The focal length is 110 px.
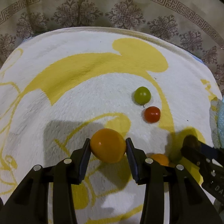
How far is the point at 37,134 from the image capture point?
0.134 meters

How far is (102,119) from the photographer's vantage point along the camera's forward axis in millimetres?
163

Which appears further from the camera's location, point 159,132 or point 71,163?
point 159,132

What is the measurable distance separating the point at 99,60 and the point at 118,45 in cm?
8.3

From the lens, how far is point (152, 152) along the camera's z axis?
15.8 centimetres

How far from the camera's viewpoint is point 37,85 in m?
0.155

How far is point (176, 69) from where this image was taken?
23.6 cm

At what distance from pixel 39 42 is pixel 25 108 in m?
0.205

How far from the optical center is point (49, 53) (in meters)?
0.186

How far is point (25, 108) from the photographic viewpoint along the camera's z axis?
0.140 metres

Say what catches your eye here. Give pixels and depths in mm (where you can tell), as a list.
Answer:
- red tomato (152,114): 158 mm
- patterned tablecloth (109,15)
- green tomato (142,95): 164 mm
- orange fruit (107,145): 100 mm

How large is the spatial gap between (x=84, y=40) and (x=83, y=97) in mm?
168

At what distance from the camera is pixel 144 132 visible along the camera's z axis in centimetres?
16.7

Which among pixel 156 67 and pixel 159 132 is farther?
pixel 156 67

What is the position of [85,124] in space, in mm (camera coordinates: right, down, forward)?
(-40, 18, 156)

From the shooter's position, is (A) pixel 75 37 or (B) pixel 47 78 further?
(A) pixel 75 37

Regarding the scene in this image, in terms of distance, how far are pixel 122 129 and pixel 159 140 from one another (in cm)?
6.9

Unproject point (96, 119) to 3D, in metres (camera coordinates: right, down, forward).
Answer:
(-0.024, 0.012, 0.161)
